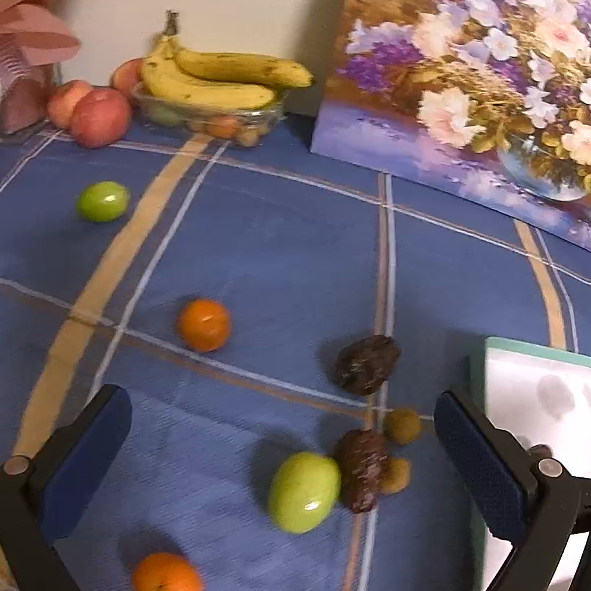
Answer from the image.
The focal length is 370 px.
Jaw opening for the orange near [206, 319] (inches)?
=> 1.4 inches
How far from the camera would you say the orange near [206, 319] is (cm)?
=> 24.0 centimetres
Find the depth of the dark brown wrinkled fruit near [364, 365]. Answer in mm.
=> 233 millimetres
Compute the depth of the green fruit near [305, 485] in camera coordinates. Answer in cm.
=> 17.5 centimetres
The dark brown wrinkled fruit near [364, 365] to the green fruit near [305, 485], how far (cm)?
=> 9.0 centimetres
